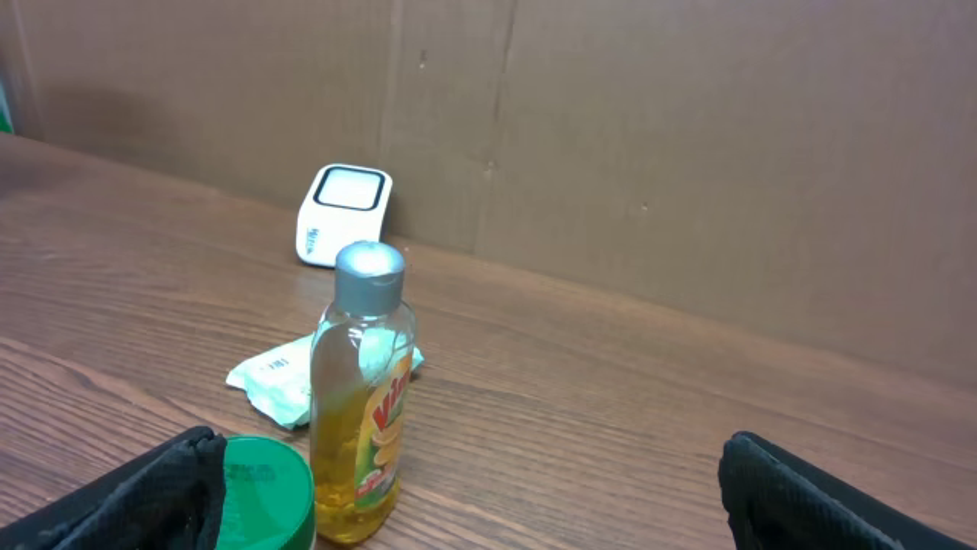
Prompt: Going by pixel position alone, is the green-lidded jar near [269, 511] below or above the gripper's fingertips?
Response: below

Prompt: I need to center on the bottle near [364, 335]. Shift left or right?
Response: left

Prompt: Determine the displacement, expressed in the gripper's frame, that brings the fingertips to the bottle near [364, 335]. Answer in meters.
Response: 0.055 left, 0.048 down, 0.120 forward

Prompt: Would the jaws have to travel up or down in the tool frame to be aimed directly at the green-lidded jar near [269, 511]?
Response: down

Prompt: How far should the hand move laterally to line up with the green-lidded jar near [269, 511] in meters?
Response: 0.083 left

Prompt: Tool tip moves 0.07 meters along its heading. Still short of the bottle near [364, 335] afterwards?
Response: yep

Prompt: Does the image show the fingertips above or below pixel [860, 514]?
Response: above

